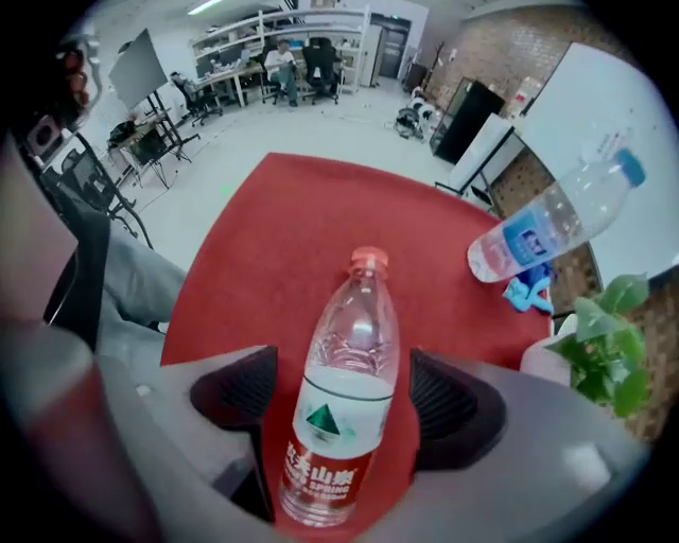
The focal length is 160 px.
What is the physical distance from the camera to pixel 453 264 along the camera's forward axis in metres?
0.178

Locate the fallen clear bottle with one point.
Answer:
[357,338]

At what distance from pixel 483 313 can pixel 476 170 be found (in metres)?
1.669

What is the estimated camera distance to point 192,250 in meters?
0.649

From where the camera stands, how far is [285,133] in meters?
1.376

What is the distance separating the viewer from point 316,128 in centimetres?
154.3

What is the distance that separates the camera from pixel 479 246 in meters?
0.165

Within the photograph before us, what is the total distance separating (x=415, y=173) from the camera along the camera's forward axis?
52.00 inches

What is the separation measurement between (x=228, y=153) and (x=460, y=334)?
1.836 m

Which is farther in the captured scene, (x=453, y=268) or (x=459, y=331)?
(x=453, y=268)

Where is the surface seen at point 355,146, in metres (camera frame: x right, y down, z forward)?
(0.161, -1.279, 1.405)

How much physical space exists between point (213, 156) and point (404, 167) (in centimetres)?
179.2

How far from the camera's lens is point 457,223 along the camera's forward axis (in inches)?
7.84

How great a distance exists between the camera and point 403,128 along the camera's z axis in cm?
173.1

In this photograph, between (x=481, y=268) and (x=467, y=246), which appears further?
(x=467, y=246)

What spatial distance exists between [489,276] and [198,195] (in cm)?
141.4

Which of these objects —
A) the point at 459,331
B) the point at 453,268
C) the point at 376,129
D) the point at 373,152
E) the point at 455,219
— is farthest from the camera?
the point at 376,129

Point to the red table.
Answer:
[285, 213]

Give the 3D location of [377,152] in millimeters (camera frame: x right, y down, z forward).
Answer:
(379, -1222, 1404)
